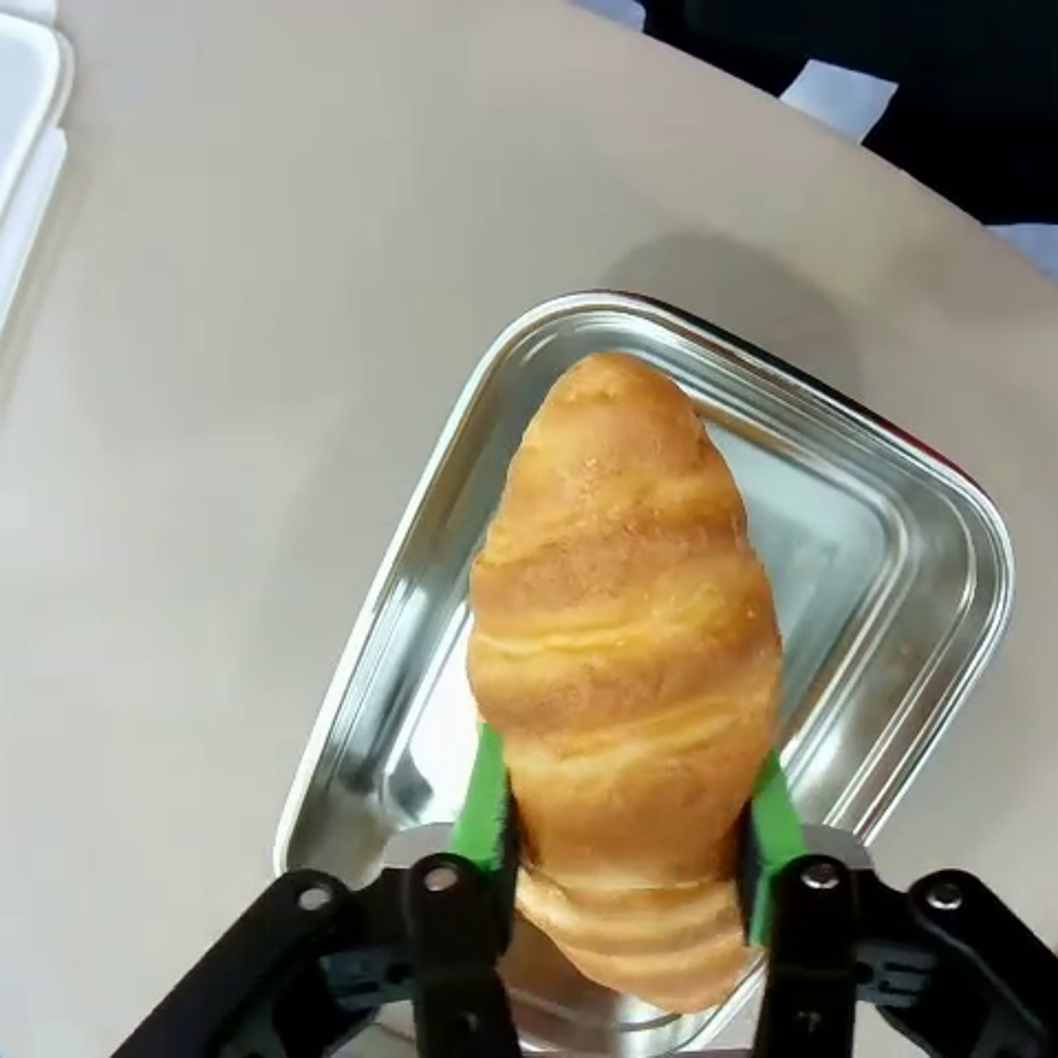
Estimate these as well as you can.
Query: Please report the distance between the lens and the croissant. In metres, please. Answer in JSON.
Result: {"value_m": 0.12}
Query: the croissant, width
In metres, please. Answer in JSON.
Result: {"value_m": 0.05}
